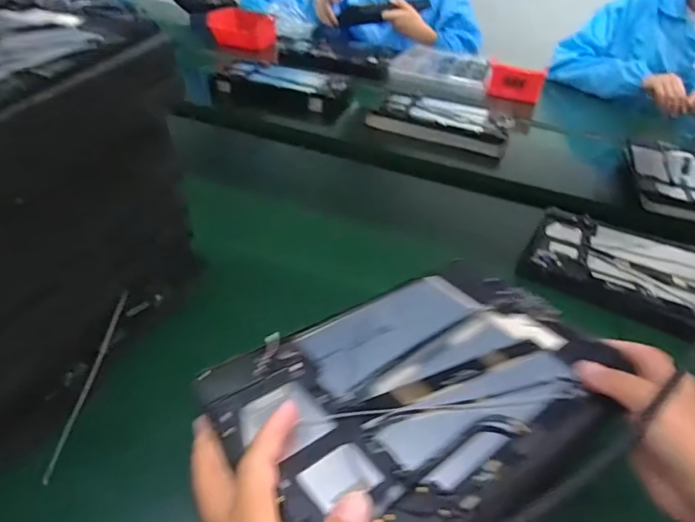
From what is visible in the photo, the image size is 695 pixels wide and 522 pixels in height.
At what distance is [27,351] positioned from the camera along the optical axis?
32.0cm

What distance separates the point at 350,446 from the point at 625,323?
0.374 m

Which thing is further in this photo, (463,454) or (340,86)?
(340,86)

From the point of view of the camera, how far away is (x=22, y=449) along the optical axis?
13.16 inches

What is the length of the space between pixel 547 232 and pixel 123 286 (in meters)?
0.463

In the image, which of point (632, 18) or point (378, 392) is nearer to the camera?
point (378, 392)

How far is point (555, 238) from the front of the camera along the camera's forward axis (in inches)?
22.98

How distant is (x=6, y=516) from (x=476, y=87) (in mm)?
1045

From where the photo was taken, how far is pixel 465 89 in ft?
3.521

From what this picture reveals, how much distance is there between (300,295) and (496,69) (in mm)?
810

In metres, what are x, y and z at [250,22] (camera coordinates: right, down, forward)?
(-0.221, -0.552, 1.180)

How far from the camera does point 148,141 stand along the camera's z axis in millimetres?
367

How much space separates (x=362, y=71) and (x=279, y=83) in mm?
224

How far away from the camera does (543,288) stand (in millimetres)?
537

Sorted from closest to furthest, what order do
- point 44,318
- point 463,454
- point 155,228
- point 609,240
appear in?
point 463,454 < point 44,318 < point 155,228 < point 609,240

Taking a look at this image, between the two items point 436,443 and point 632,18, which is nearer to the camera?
point 436,443

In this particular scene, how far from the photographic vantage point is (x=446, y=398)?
0.942 ft

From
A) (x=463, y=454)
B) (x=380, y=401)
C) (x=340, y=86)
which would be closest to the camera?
(x=463, y=454)

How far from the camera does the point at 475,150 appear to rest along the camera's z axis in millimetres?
836

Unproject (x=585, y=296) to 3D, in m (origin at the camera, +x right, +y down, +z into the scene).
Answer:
(0.257, 0.038, 0.515)

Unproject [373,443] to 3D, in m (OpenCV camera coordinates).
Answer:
(0.014, 0.095, 0.259)

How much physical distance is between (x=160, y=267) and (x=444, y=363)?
250mm

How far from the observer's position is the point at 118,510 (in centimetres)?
35.9
